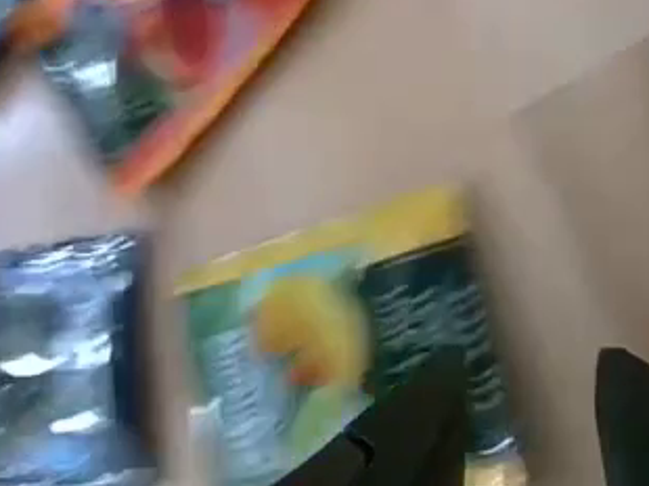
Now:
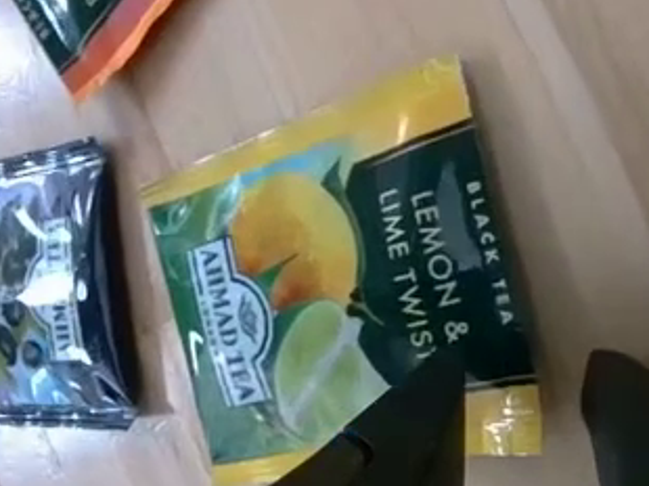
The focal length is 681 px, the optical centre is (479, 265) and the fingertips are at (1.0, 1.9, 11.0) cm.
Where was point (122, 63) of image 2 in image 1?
[164, 169]
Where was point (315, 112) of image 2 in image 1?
[332, 222]
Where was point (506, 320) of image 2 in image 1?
[495, 403]
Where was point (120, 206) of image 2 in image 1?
[152, 291]
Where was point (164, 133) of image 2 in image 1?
[199, 228]
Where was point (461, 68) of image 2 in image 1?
[457, 193]
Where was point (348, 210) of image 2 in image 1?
[357, 306]
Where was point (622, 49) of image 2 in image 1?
[593, 180]
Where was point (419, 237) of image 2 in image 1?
[419, 330]
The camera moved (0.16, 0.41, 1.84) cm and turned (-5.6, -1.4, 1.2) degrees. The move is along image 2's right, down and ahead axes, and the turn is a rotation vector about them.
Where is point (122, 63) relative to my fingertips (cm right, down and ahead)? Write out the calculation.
In image 1: (164, 169)
Lens distortion: small
Corrected for the turn = (164, 169) rotated by (5.6, 1.4, -1.2) degrees = (176, 108)
Parallax in x = 176 - 122 = 54 px
Pixels from centre = 176 - 479 = -303 px
Depth = (focal length × move right - pixels from centre × move ahead) / parallax = (681 × 0.16 - (-303) × 1.84) / 54 = (108.96 - (-557.52)) / 54 = 666.48 / 54 = 12.3 cm
Right of the camera = (x - centre x) × depth / focal length = (122 - 479) × 12.3 / 681 = -6.4 cm
Down from the camera = (y - centre y) × depth / focal length = (63 - 265) × 12.3 / 681 = -3.6 cm
From the fingertips = (right, down, depth) - fingertips = (-6.4, -3.6, 12.3) - (1.0, 1.9, 11.0) = (-7.4, -5.5, 1.3) cm
Between the fingers? no
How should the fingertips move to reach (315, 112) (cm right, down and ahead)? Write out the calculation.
In image 1: (332, 222)
Lens distortion: small
Corrected for the turn = (332, 222) rotated by (5.6, 1.4, -1.2) degrees = (346, 158)
Parallax in y = 158 - 112 = 46 px
Pixels from centre = 158 - 265 = -107 px
Depth = (focal length × move down - pixels from centre × move ahead) / parallax = (681 × 0.41 - (-107) × 1.84) / 46 = (279.21 - (-196.88)) / 46 = 476.09 / 46 = 10.3 cm
Right of the camera = (x - centre x) × depth / focal length = (315 - 479) × 10.3 / 681 = -2.5 cm
Down from the camera = (y - centre y) × depth / focal length = (112 - 265) × 10.3 / 681 = -2.3 cm
From the fingertips = (right, down, depth) - fingertips = (-2.5, -2.3, 10.3) - (1.0, 1.9, 11.0) = (-3.5, -4.2, -0.7) cm
Between the fingers? no
